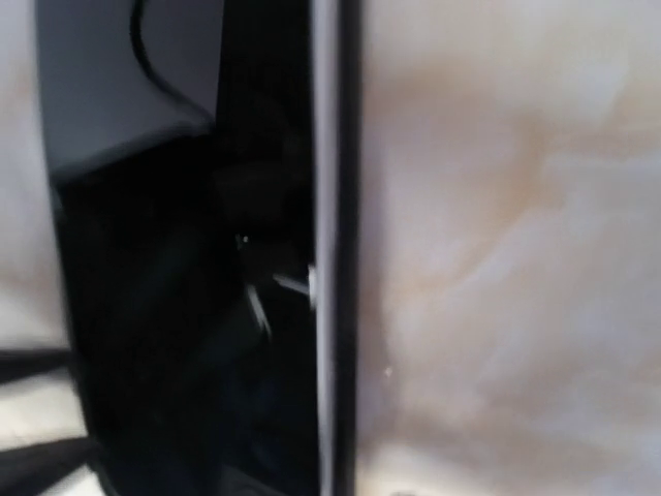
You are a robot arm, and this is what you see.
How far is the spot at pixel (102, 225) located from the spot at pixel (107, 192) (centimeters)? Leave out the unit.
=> 0.8
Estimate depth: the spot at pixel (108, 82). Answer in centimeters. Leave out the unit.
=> 11.5
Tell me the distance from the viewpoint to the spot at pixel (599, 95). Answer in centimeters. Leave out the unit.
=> 8.7
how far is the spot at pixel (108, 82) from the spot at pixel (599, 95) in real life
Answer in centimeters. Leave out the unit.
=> 10.5
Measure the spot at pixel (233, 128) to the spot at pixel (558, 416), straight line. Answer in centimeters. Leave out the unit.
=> 8.9
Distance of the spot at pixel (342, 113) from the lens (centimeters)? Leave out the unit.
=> 9.8
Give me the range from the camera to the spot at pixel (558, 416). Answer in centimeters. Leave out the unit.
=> 10.3
